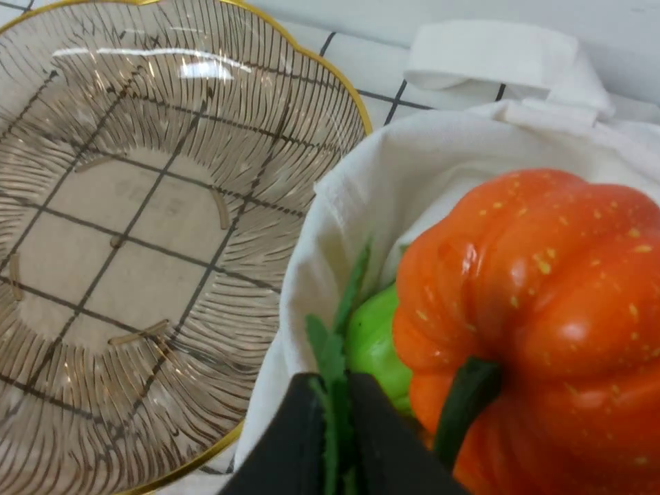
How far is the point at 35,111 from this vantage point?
326 mm

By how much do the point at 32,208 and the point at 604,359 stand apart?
0.879ft

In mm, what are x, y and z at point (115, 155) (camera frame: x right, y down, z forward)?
(-112, -48, 321)

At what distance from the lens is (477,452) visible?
163 millimetres

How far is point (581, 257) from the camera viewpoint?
0.153 m

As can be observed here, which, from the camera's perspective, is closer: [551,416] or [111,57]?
[551,416]

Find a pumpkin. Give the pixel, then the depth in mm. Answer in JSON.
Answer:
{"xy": [567, 310], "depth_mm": 150}

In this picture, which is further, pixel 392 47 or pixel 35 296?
pixel 392 47

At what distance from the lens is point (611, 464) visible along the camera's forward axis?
14.6 centimetres

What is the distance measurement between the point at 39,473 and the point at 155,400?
0.052 metres

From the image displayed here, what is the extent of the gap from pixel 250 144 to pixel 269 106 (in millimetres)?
23

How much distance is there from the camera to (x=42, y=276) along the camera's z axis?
0.289m

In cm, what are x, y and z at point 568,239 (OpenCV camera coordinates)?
(5.8, -0.2, 15.5)

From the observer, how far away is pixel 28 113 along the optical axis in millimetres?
325

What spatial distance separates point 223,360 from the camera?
27.2cm

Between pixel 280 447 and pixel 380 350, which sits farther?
pixel 380 350

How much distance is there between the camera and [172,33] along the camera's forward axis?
0.350 m

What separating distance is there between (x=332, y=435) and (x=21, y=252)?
0.256 m
